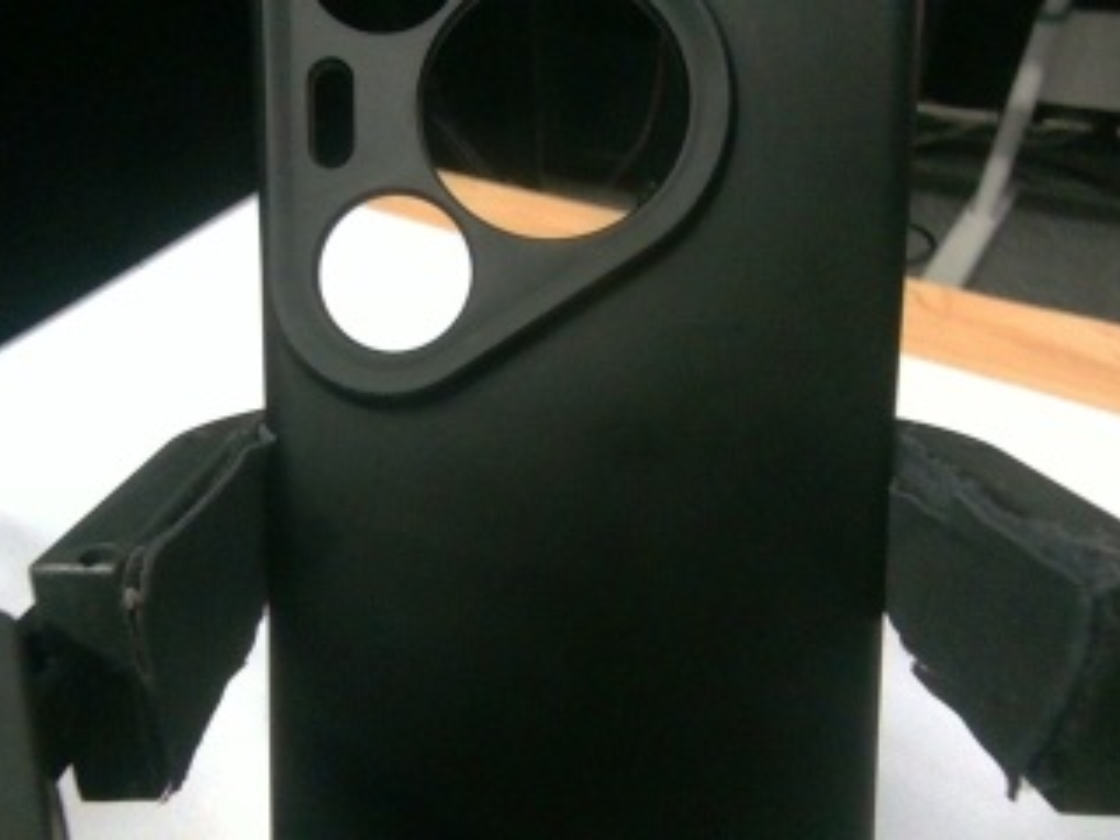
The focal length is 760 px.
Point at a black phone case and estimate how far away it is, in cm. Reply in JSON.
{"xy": [579, 502], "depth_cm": 8.0}
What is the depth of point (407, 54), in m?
0.081
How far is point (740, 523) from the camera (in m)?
0.080
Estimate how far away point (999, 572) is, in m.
0.067
